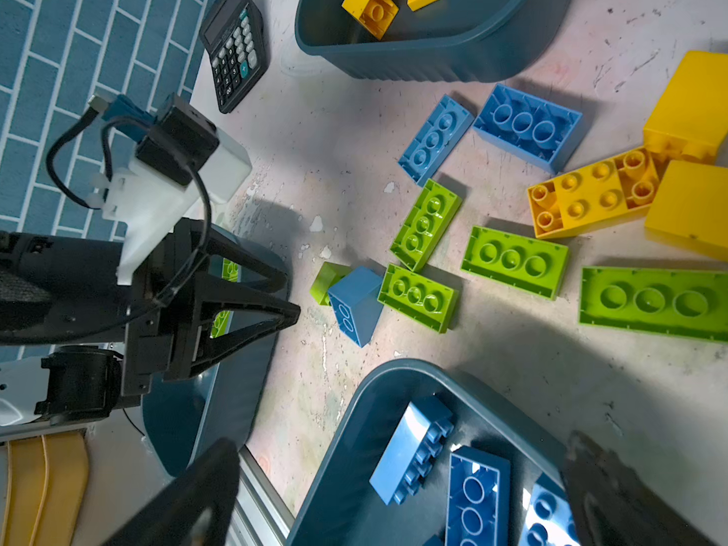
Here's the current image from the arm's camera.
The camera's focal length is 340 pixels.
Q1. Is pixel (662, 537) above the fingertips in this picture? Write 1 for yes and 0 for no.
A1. 0.

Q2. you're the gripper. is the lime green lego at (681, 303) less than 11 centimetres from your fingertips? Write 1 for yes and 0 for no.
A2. 0

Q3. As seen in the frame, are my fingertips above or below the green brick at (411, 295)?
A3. The fingertips appear below the green brick at (411, 295) in the frame.

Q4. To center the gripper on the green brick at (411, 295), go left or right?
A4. From what I can see, right.

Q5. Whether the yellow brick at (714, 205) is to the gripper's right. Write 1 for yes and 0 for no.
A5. 1

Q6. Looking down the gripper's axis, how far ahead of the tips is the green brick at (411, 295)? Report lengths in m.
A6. I'd say 0.161 metres.

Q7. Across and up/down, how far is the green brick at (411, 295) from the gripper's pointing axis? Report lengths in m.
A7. It's 0.016 metres to the right and 0.054 metres down.

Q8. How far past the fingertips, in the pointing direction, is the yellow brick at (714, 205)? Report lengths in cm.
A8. Looks like 8.0 centimetres.

